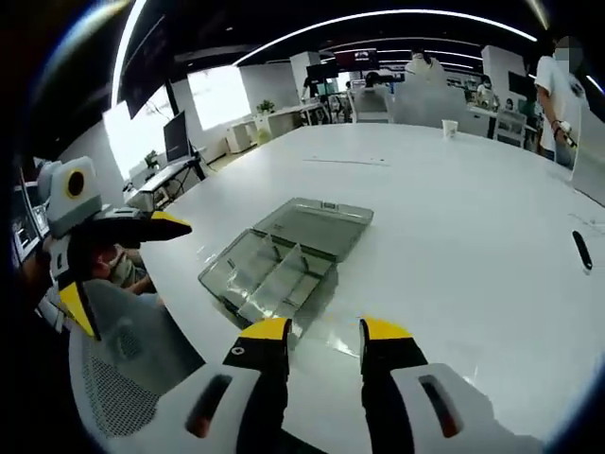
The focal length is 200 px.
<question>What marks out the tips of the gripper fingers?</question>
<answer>The tips are yellow, against the black of the fingers.</answer>
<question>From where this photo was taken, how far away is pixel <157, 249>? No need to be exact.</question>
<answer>Approx. 42 cm.</answer>
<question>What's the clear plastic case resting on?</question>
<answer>It's resting on the large white table.</answer>
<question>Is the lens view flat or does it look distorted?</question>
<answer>Strong fisheye distortion</answer>
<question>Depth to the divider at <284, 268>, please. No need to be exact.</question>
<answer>Approx. 23 cm.</answer>
